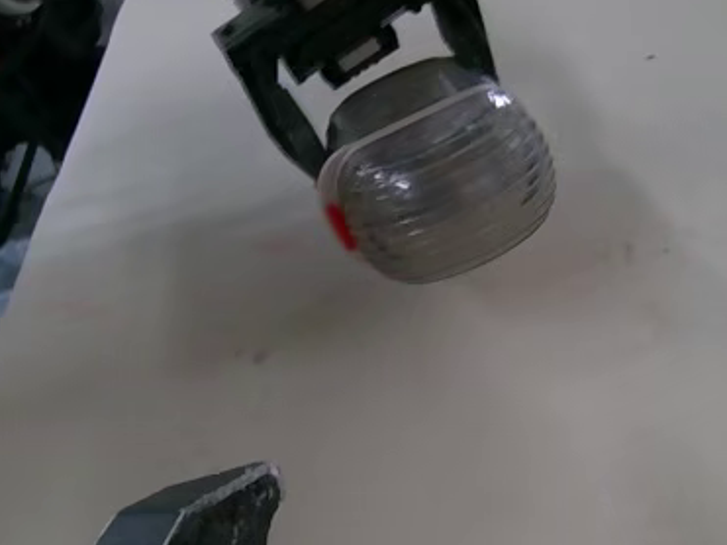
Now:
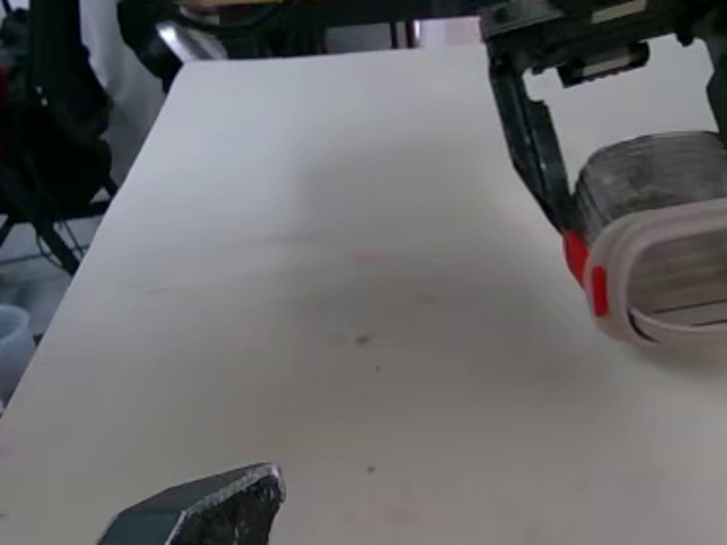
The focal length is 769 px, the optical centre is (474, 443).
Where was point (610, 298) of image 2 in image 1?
moved
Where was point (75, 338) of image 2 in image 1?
[11, 372]
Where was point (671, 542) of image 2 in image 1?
out of view
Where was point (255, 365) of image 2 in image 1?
[162, 393]
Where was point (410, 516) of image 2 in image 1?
out of view
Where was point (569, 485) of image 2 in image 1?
[421, 519]
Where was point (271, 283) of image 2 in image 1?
[188, 285]
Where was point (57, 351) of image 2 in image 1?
out of view
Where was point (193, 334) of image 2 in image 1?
[112, 358]
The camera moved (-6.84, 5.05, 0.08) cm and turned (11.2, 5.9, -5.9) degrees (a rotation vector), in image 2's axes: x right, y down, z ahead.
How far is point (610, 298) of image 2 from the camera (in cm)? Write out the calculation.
Match in image 1: it moved, so can't triangulate
Depth by eye ≈ 24.0 cm
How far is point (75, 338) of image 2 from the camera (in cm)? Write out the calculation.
Match in image 1: (11, 372)
Lens distortion: small
With the camera's turn undone = (11, 372) rotated by (-11.2, -5.9, 5.9) degrees = (-99, 468)
Shift in x = -99 - 75 = -174 px
Pixels from centre = -99 - 474 = -573 px
Depth = (focal length * move right - pixels from centre * move ahead) / shift = (769 * (-6.84) - (-573) * 0.08) / (-174) = (-5259.96 - (-45.84)) / (-174) = -5214.12 / (-174) = 30.0 cm
